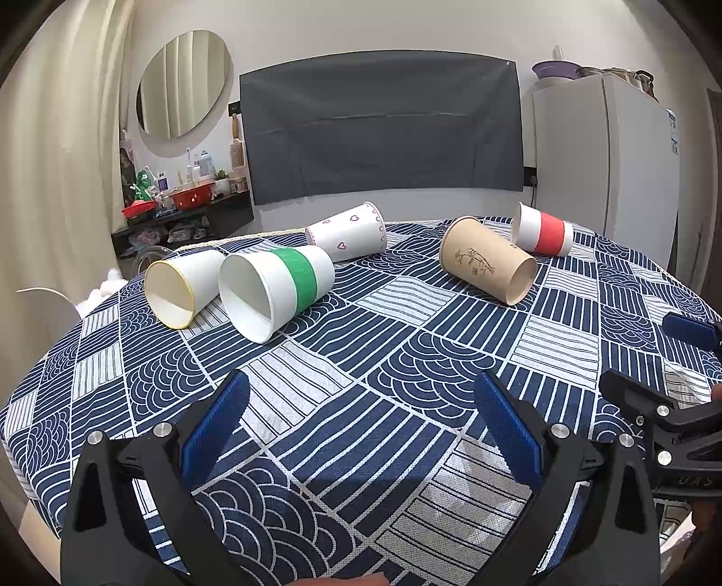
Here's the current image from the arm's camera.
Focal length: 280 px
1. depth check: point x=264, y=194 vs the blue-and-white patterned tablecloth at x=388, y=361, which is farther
Point x=264, y=194.
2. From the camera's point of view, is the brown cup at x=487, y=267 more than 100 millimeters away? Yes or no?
Yes.
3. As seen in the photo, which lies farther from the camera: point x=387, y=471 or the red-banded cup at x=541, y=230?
The red-banded cup at x=541, y=230.
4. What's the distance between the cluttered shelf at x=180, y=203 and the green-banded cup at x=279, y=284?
855 millimeters.
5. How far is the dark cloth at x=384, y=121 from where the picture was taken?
898 millimeters.
